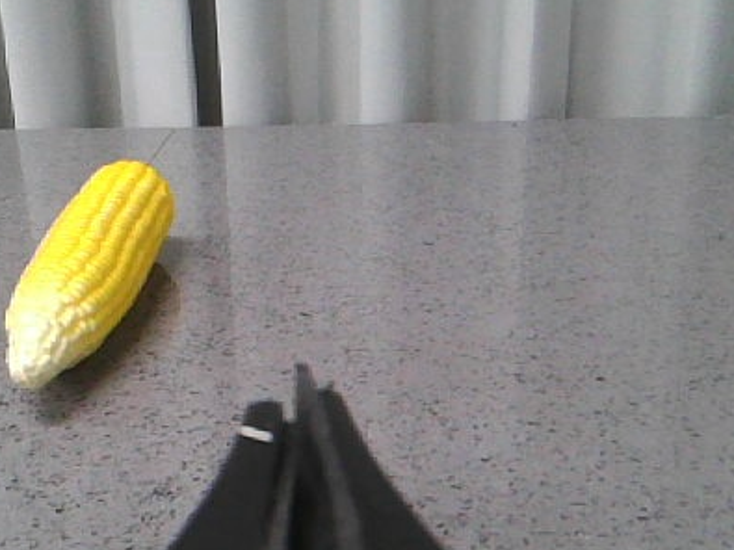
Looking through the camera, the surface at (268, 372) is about 35.9 centimetres away.
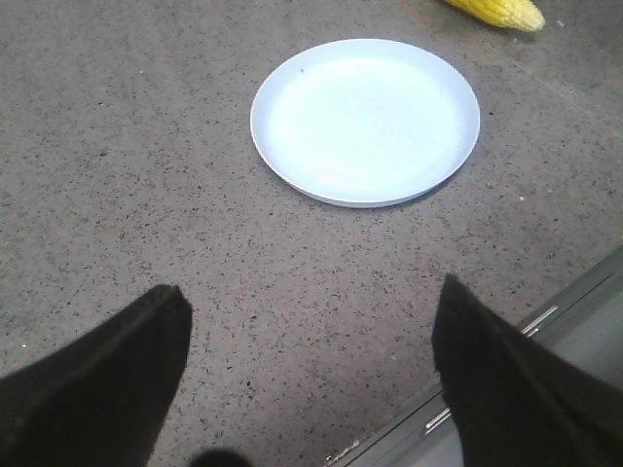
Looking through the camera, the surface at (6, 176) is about 39.6 centimetres away.
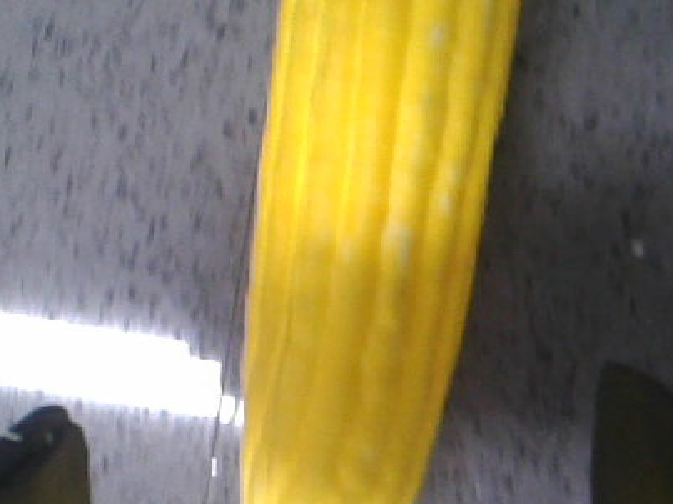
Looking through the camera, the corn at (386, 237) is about 15.8 centimetres away.
